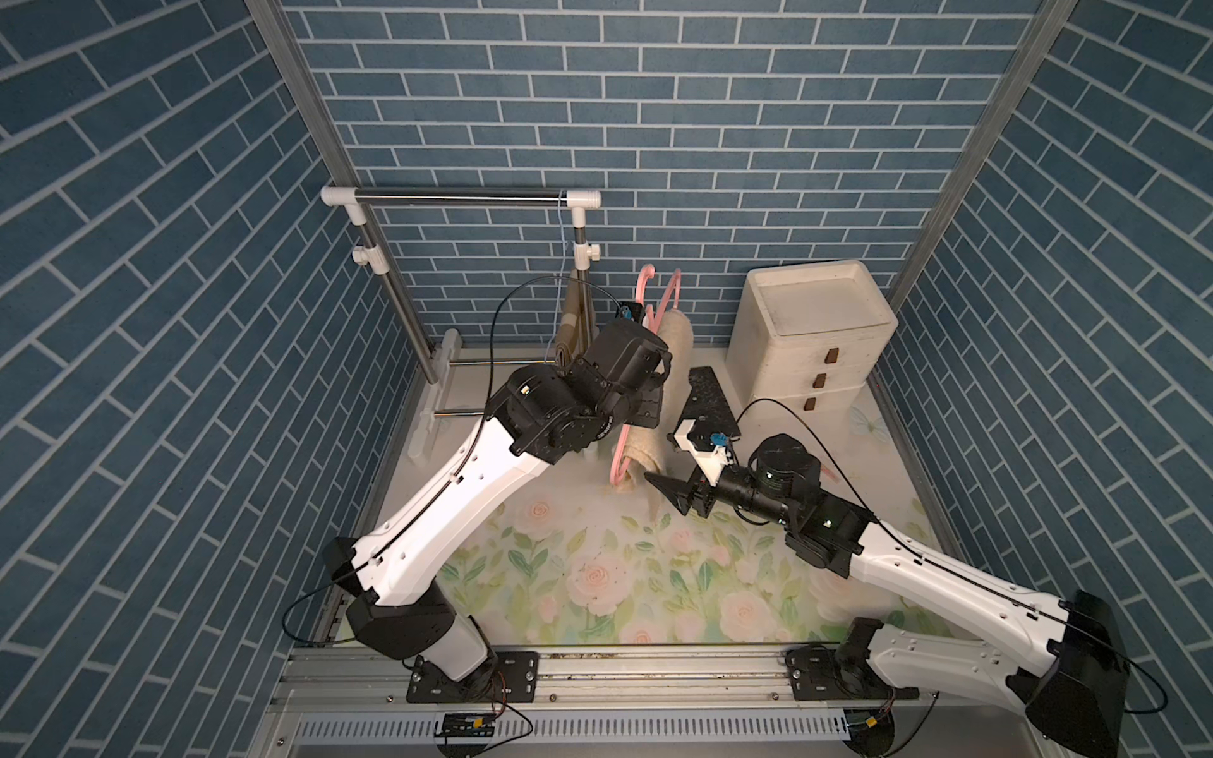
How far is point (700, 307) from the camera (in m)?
1.177
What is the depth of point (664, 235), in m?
1.021
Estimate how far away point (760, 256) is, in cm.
106.4
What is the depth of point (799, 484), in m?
0.532
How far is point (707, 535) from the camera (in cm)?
90.7
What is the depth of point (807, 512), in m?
0.581
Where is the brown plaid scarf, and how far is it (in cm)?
(580, 318), 93.9 cm
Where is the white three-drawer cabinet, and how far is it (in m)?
(805, 339), 0.909 m
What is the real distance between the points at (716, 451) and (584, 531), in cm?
43.4
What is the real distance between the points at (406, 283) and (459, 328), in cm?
16.7
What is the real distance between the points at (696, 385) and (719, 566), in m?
0.425
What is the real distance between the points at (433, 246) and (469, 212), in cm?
12.6
